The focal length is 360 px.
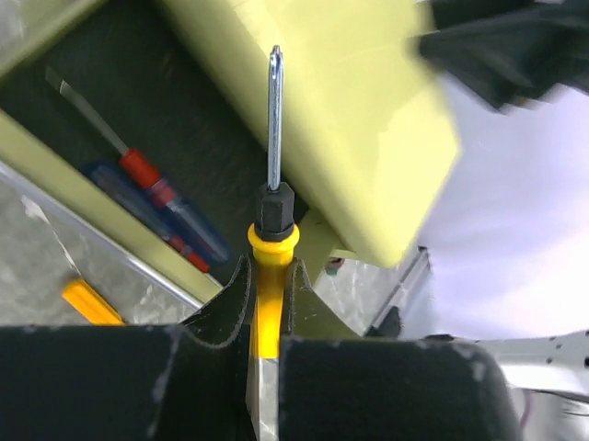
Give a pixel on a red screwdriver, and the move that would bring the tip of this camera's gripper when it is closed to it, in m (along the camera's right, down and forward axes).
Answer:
(140,169), offset (-0.087, -0.050, 0.068)

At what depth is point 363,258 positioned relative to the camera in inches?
11.80

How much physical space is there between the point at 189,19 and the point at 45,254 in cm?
19.6

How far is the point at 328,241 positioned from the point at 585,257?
60.6 centimetres

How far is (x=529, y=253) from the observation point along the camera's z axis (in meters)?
0.70

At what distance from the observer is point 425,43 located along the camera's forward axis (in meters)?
0.24

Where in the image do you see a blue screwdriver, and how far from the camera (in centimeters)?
(198,234), 24.6 centimeters

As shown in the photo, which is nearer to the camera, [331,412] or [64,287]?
[331,412]

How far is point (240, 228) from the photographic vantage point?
0.30 meters

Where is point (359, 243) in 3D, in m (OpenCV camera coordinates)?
(0.051, 0.016, 0.279)

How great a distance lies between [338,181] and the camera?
226 mm

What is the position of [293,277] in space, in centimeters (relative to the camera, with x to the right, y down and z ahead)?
(0.0, 1.8, 11.6)

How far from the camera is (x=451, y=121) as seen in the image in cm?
31.1

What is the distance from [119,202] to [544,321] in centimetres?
87.0

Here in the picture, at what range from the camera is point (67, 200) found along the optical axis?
0.15 m

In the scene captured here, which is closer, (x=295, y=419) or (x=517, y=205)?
(x=295, y=419)

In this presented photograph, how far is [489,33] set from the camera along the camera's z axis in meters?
0.23

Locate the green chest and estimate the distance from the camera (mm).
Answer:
[350, 119], 212 mm

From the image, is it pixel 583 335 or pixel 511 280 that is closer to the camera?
pixel 583 335

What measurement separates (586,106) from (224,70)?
601mm
